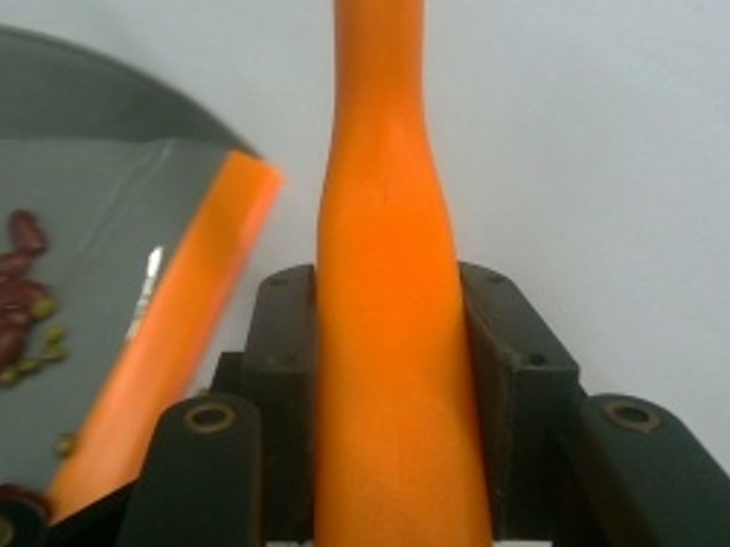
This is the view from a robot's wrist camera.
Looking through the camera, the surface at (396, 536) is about 73 millimeters away.
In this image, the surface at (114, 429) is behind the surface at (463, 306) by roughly 43 millimeters.
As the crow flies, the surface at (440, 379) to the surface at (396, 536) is 22 millimeters.
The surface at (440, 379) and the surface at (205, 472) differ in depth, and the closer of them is the surface at (205, 472).
